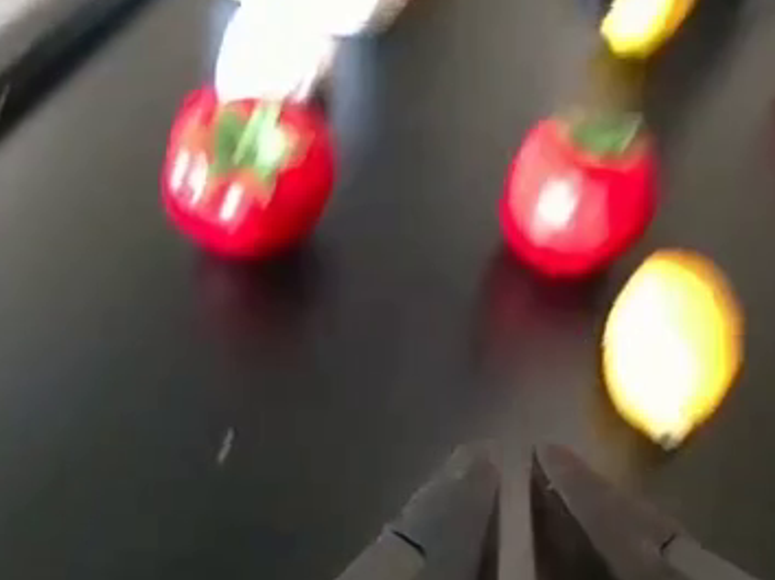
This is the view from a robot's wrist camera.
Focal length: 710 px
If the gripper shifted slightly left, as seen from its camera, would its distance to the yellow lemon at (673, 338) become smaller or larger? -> larger
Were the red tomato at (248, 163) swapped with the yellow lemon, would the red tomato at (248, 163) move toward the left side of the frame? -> no
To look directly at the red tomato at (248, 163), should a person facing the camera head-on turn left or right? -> right
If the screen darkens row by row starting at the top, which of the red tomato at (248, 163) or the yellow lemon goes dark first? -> the red tomato
